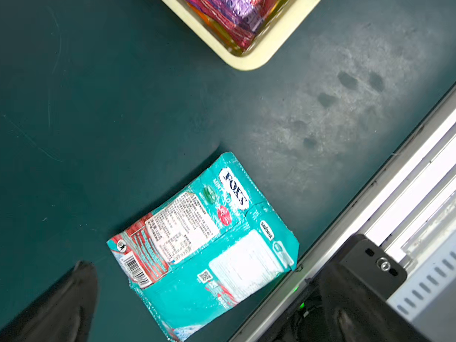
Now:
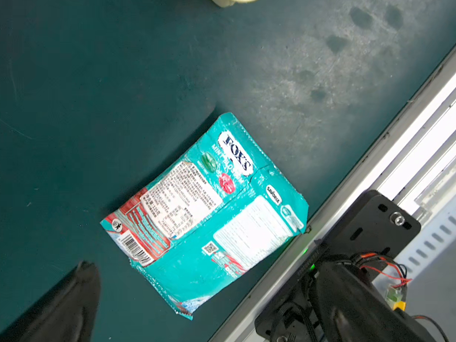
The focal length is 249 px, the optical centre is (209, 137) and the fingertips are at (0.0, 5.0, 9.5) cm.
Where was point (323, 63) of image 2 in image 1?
[314, 115]
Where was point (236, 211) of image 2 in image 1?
[231, 242]
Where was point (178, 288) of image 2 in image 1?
[172, 313]
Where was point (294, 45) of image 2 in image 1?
[289, 99]
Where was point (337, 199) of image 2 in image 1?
[327, 240]
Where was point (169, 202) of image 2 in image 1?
[171, 228]
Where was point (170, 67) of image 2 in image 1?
[182, 109]
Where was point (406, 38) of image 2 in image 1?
[387, 100]
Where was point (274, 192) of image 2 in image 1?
[267, 227]
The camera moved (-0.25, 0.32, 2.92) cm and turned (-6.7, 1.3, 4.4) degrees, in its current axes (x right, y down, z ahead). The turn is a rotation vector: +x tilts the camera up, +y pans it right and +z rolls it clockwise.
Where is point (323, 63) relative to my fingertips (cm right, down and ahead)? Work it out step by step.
Same point in image 1: (314, 115)
Lens distortion: small
Corrected for the turn = (314, 115) rotated by (6.7, -1.3, -4.4) degrees = (306, 78)
Disparity in x = 306 - 323 = -17 px
Pixels from centre = 306 - 209 = 97 px
Depth = (focal length × move right - pixels from centre × move ahead) / disparity = (249 × (-0.25) - 97 × 2.92) / (-17) = (-62.25 - 283.24) / (-17) = -345.49 / (-17) = 20.3 cm
Right of the camera ≈ 9.3 cm
Down from the camera ≈ -5.7 cm
From the fingertips = (right, down, depth) - fingertips = (9.3, -5.7, 20.3) - (0.0, 5.0, 9.5) = (9.3, -10.7, 10.8) cm
Would closing now pinch that exact spot? no
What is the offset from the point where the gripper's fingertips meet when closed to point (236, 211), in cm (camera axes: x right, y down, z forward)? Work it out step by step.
Same point in image 1: (231, 242)
Lens distortion: small
Corrected for the turn = (231, 242) rotated by (6.7, -1.3, -4.4) degrees = (231, 207)
Disparity in x = 231 - 236 = -5 px, too small to triangulate
Depth ≈ 22.1 cm
Right of the camera ≈ 2.4 cm
Down from the camera ≈ 6.1 cm
From the fingertips = (right, down, depth) - fingertips = (2.4, 6.1, 22.1) - (0.0, 5.0, 9.5) = (2.4, 1.1, 12.6) cm
Would closing now pinch that exact spot? no
